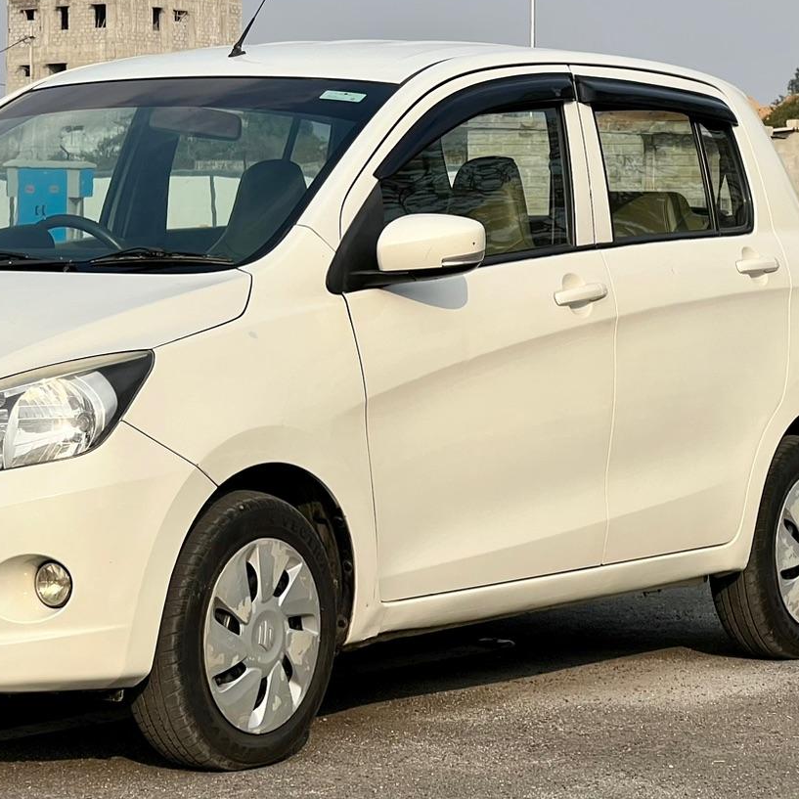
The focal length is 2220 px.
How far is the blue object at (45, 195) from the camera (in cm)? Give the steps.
Edge pixels: (39, 167), (39, 222)
Real span ≈ 15.2 cm
Span in pixels = 222 − 167 = 55 px
Depth = focal length × real span ÷ span in pixels = 2220 × 15.2 ÷ 55 = 613.5 cm
